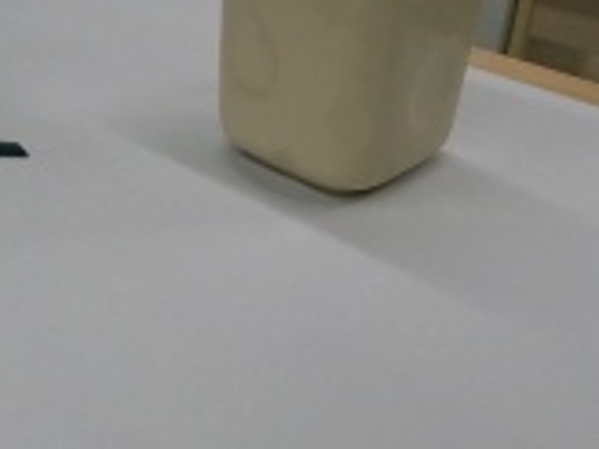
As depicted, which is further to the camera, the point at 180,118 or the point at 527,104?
the point at 527,104

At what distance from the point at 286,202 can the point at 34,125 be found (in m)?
0.124

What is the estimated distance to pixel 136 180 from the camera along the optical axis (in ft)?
1.019

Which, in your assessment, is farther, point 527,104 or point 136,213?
point 527,104

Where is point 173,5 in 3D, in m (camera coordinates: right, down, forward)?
(-0.083, -0.142, 0.517)

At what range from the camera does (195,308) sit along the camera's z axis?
0.799ft

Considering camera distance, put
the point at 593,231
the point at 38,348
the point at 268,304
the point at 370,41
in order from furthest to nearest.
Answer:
the point at 593,231 → the point at 370,41 → the point at 268,304 → the point at 38,348

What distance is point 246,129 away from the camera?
32.0cm

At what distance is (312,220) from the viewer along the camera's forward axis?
0.972ft

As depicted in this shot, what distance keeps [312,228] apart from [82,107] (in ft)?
0.469

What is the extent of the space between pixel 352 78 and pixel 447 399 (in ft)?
0.388

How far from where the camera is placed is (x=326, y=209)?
0.305 meters

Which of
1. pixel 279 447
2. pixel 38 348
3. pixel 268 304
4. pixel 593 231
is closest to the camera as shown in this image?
pixel 279 447

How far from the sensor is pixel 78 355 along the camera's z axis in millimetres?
220

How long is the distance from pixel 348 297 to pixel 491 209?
0.290 feet

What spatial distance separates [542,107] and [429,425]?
9.74 inches

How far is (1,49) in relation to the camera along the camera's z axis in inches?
16.78

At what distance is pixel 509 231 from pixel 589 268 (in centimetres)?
3.2

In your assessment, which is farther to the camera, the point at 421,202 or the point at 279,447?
the point at 421,202

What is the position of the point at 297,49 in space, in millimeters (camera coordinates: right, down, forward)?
(-1, -62, 287)

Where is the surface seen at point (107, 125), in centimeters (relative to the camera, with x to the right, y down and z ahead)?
(-8.6, -4.4, 35.3)

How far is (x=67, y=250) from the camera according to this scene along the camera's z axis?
265mm

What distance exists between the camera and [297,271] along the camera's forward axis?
0.267 meters
